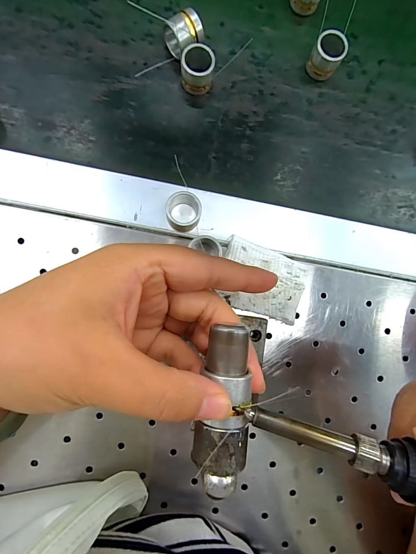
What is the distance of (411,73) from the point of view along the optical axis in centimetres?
26.2

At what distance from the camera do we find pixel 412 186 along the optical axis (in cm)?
25.6

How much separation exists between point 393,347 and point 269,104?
0.23 meters

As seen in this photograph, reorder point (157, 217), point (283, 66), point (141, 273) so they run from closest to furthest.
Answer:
point (141, 273) → point (157, 217) → point (283, 66)

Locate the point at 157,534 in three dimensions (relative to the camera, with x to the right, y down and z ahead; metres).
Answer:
(-0.034, 0.175, 0.197)

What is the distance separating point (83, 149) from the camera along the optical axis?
229 millimetres

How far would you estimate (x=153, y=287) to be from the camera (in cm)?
13.3

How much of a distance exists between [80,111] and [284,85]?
0.17m

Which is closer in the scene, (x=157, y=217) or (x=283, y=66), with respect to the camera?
(x=157, y=217)

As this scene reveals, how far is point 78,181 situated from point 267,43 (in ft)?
0.65

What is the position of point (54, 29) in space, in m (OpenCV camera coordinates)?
(-0.122, -0.197, 0.233)

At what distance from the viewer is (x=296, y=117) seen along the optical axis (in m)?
0.25

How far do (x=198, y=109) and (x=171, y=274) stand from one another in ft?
0.57

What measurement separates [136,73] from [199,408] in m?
0.26

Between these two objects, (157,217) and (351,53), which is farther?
(351,53)

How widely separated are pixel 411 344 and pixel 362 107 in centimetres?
20.7

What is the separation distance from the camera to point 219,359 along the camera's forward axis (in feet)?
0.44

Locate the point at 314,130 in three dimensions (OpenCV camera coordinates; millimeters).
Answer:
(90, -124, 248)

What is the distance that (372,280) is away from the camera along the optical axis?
0.785 feet

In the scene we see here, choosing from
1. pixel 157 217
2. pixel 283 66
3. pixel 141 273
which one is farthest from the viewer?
pixel 283 66

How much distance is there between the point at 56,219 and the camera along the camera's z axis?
219 mm

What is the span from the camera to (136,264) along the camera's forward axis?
0.13 meters

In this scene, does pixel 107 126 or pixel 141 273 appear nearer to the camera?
pixel 141 273
